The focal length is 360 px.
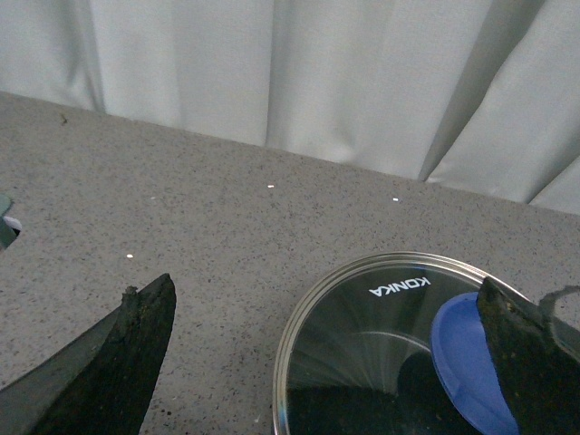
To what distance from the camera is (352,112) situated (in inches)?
15.14

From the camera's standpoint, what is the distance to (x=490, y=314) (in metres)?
0.094

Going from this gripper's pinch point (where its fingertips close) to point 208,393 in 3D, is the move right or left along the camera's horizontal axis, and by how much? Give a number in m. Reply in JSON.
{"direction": "left", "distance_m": 0.063}

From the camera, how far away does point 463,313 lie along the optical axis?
0.474 ft

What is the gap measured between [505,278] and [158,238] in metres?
0.325

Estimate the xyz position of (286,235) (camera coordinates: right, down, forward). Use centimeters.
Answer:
(-0.3, 1.1, 34.3)

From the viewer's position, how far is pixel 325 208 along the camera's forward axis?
1.227 ft

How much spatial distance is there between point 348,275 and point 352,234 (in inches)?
6.15

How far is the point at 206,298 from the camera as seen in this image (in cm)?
28.6

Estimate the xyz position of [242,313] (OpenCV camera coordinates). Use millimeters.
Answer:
(-37, 69, 281)

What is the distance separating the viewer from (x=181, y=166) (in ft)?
1.281

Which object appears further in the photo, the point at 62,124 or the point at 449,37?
the point at 62,124

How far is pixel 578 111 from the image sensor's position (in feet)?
1.144

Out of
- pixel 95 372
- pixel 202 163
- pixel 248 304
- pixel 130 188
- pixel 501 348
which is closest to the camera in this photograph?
pixel 95 372

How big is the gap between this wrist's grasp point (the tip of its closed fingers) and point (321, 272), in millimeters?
218

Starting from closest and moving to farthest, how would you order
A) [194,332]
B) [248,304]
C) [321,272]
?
1. [194,332]
2. [248,304]
3. [321,272]

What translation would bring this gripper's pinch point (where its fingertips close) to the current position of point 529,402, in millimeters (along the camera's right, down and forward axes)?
(44, 22, -21)

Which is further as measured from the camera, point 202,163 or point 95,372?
point 202,163

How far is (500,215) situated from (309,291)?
0.311 m

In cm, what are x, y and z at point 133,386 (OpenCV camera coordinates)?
(-3.4, 3.5, 7.8)

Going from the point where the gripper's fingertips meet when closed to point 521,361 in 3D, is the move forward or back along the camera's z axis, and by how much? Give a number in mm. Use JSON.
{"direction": "back", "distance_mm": 19}

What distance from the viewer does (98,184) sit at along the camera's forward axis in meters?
0.359

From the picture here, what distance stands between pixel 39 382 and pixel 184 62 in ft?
1.227

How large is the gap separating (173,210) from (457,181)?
315mm

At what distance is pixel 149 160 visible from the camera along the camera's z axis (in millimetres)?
391

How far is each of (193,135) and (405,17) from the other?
0.844 feet

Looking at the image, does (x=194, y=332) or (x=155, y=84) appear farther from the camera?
(x=155, y=84)
